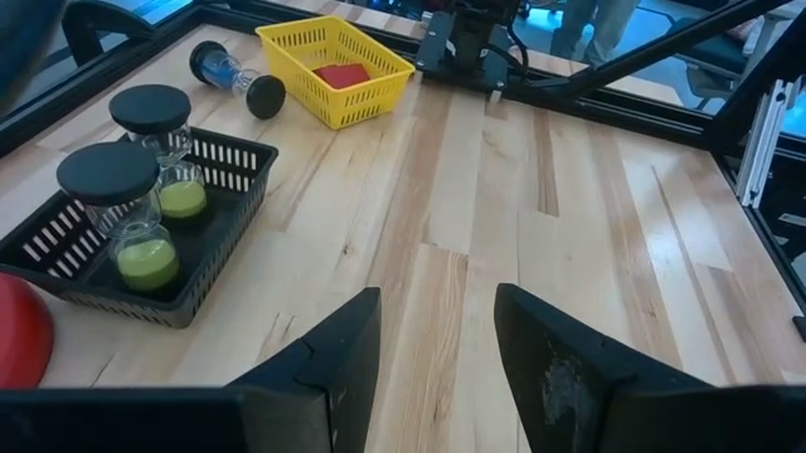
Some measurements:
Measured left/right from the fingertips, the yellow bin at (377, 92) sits 42 mm to the left.
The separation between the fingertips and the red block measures 417 mm.
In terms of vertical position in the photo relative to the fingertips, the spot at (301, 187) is further up.
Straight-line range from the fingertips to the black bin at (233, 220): 228 mm.
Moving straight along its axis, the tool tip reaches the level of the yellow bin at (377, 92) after 365 mm.
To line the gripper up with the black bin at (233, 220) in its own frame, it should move 134 mm to the left and 38 mm down.
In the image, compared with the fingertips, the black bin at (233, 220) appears higher.
